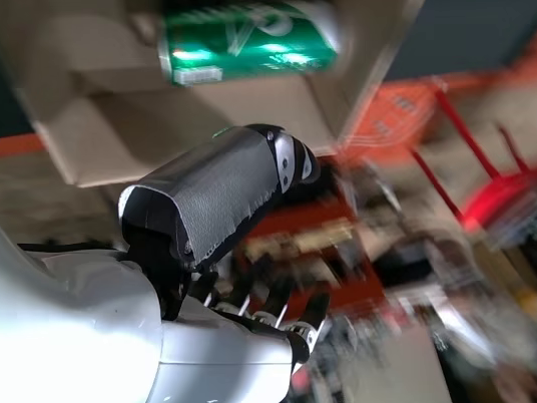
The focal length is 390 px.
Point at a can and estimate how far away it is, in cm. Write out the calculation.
Location: (253, 39)
Edge pixels: (243, 5), (252, 75)
Size in the image = √((252 - 243)² + (75 - 5)²) = 71 px
Actual size ≈ 4.8 cm
Depth = focal length × actual size / size in the image = 390 × 4.8 / 71 = 26.4 cm
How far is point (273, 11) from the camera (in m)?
0.28
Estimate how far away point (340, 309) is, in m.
1.25
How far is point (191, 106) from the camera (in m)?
0.34
